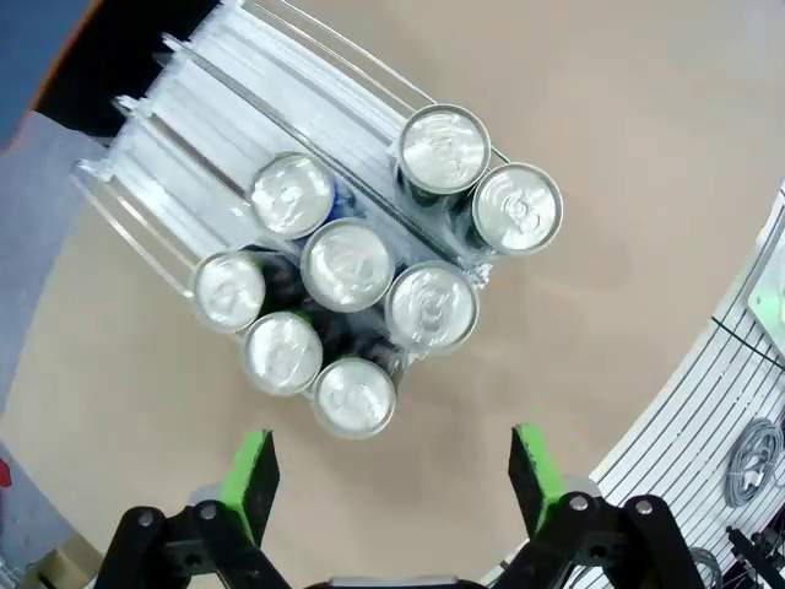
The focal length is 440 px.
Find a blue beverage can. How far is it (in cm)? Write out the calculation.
Position in the image: (296, 195)
Edge pixels: (266, 227), (330, 172)
Span in the image = √((330 - 266)² + (227 - 172)²) = 84 px
True span ≈ 4.8 cm
Depth = focal length × true span / span in the image = 440 × 4.8 / 84 = 25.1 cm
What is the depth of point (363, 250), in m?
0.243
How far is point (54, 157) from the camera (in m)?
1.290
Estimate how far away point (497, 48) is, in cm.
35.8
